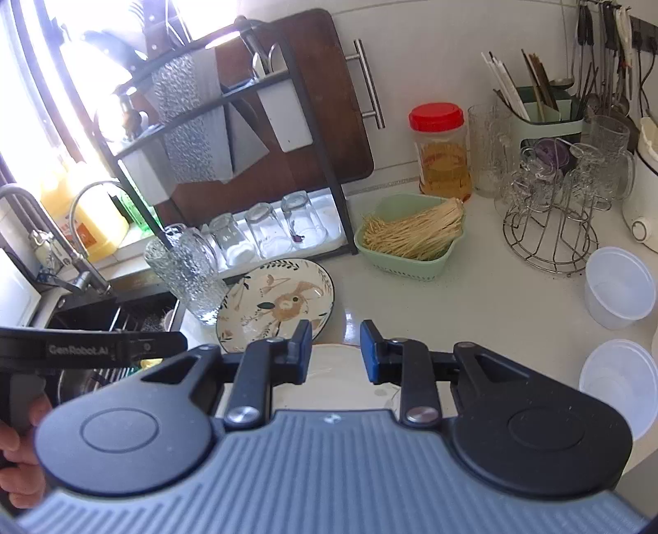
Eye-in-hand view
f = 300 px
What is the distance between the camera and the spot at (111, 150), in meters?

0.325 m

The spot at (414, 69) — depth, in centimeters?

43.3 cm

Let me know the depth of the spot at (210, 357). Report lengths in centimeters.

8.0 cm

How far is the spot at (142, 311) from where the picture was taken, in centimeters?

60.0 cm

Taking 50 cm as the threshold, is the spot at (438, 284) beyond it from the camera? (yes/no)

No

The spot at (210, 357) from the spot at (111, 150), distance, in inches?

15.9 in

